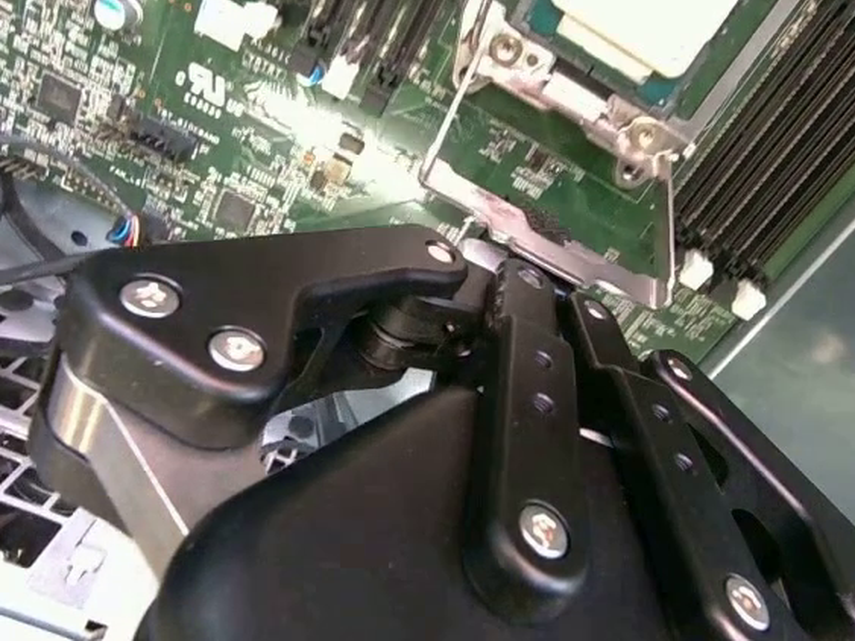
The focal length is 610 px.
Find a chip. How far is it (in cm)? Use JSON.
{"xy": [58, 97], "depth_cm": 17.6}
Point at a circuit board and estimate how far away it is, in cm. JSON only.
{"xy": [284, 155], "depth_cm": 18.3}
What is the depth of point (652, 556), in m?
0.074
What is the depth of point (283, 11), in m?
0.154
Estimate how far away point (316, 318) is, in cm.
9.1
